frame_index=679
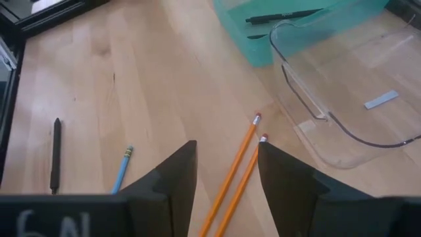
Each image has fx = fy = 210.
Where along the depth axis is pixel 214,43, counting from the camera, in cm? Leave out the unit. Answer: 40.1
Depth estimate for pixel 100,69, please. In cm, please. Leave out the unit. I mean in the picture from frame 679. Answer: 44.2
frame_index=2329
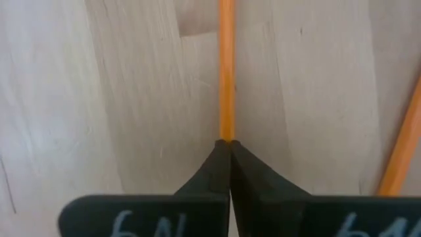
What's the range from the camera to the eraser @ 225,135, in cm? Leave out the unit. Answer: 10.9
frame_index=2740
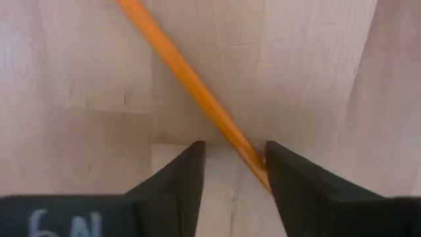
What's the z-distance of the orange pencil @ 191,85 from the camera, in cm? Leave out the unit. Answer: 8.1
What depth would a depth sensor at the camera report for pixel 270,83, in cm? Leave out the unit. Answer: 8.5
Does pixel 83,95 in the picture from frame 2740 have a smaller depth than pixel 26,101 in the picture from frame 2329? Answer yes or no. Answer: yes
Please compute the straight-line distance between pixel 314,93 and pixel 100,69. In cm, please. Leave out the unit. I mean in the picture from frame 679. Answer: 40.9
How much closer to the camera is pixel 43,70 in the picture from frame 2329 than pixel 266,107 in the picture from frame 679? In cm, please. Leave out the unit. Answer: 19.9
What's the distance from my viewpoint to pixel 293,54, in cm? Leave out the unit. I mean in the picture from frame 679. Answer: 34.7
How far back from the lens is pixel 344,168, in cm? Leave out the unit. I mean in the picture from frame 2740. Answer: 10.0
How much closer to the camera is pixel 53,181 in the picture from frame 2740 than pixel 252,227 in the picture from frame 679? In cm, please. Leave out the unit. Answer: 14.4
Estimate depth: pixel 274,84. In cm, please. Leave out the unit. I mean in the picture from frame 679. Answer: 32.8
